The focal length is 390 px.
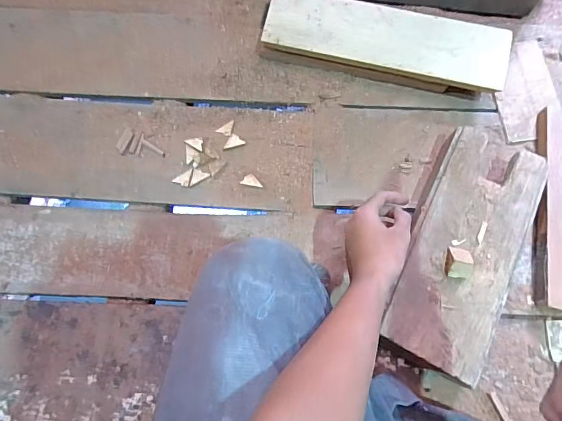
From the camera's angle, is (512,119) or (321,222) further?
(512,119)

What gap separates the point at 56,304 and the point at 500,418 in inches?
25.16

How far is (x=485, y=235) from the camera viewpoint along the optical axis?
0.549m

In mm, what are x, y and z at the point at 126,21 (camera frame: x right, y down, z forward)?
(-288, -352, 724)

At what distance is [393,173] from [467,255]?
0.180 meters

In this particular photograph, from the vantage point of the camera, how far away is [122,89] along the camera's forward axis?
2.287 feet

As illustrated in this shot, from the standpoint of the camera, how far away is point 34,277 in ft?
1.879

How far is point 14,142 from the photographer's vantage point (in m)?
0.650

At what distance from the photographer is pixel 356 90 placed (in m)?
0.694

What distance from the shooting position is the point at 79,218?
608mm

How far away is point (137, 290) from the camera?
1.891 feet

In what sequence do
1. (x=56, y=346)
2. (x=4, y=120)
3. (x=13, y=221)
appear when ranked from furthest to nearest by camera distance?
(x=4, y=120)
(x=13, y=221)
(x=56, y=346)

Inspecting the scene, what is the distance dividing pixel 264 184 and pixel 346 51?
0.259 meters

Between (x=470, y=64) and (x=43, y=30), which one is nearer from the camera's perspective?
(x=470, y=64)

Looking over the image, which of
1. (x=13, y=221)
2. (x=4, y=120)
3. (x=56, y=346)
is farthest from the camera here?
(x=4, y=120)

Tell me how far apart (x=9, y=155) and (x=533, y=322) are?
0.862 m

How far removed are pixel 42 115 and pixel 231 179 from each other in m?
0.354

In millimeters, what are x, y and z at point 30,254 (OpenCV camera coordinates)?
(-379, 67, 582)

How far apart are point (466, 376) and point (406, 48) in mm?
499

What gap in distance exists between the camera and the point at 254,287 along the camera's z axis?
0.343 m

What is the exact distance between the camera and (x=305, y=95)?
0.690 meters

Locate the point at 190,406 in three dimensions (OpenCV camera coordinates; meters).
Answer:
(-0.074, 0.160, 0.317)

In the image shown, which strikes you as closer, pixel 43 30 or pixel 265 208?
pixel 265 208
